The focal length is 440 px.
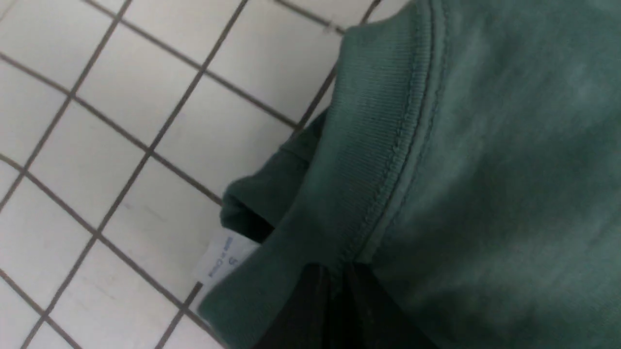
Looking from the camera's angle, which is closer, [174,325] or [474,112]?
[474,112]

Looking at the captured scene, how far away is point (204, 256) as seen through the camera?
15.8cm

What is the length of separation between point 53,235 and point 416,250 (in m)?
0.15

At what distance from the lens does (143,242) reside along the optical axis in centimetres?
16.6

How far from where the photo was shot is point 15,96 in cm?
18.1

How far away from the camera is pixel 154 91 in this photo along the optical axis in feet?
0.57

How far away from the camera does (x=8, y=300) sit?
179 millimetres

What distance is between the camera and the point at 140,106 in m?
0.18

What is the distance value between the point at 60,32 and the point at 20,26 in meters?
0.02

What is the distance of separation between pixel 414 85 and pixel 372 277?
0.165 feet

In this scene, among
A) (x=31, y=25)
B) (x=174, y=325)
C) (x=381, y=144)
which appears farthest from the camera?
(x=31, y=25)

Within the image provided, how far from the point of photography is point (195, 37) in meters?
0.17

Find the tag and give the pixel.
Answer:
(226, 257)

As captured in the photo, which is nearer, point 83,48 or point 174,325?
point 174,325

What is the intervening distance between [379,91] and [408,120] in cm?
1.1

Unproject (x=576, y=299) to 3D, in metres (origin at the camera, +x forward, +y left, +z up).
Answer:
(0.110, -0.064, -0.029)

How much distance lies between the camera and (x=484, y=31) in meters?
0.12

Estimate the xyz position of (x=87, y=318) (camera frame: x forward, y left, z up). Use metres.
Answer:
(0.168, 0.088, -0.052)
